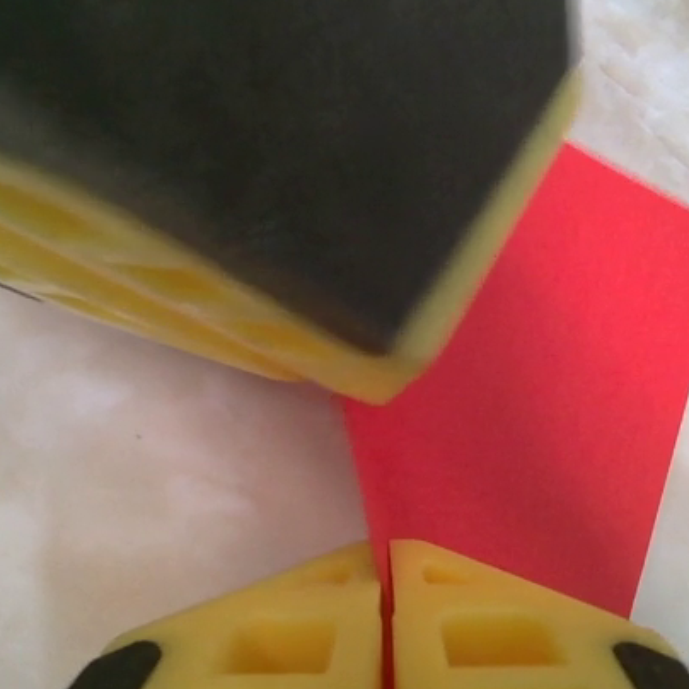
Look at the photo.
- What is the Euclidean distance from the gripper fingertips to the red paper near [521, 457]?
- 5.8 cm.
